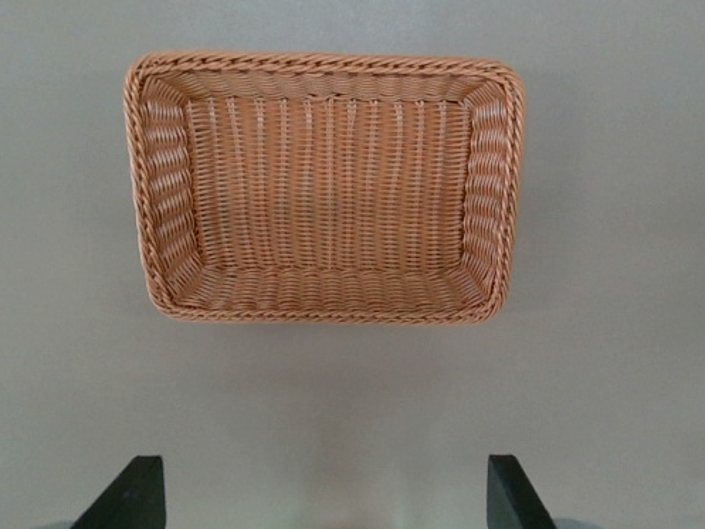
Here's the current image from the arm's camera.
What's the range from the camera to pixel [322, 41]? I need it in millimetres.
511 millimetres

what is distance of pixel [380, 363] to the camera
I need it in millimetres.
614 millimetres

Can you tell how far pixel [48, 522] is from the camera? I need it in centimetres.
67.8 centimetres

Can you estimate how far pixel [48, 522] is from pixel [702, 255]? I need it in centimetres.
82.2 centimetres

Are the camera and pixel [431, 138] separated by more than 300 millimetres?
yep

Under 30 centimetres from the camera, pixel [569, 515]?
nope

